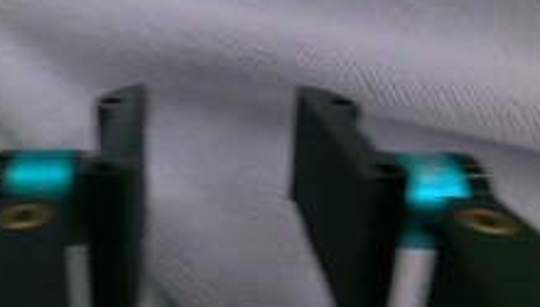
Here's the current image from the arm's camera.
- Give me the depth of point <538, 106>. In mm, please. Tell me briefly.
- Looks like 115 millimetres.
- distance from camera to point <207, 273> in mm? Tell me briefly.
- Roughly 96 millimetres from the viewpoint.
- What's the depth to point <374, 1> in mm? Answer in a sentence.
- Its depth is about 130 millimetres.
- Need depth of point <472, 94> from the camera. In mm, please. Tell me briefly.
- Depth: 115 millimetres.
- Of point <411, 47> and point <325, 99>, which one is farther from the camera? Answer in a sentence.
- Point <411, 47> is deeper.
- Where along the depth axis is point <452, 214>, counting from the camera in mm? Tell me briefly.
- About 77 millimetres.
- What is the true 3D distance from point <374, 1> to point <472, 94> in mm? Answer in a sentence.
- That's roughly 32 millimetres.
